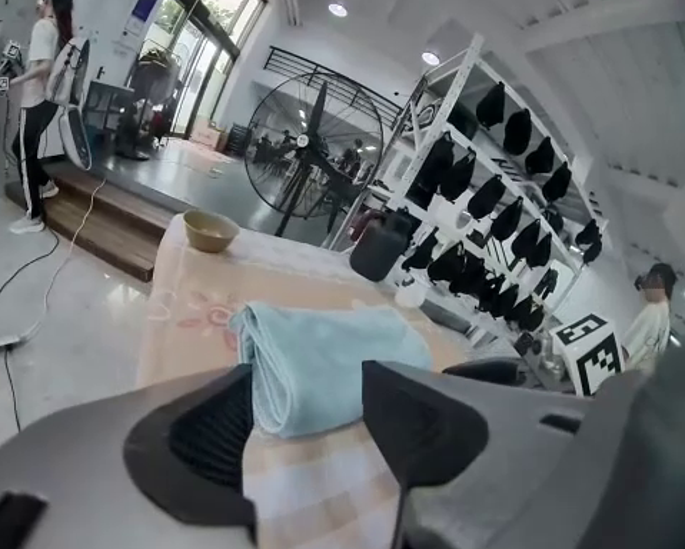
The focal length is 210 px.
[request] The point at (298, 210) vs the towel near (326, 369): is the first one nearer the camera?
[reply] no
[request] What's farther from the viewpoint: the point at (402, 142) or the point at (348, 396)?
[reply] the point at (402, 142)
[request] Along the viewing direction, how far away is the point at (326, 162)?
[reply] 104.1 centimeters
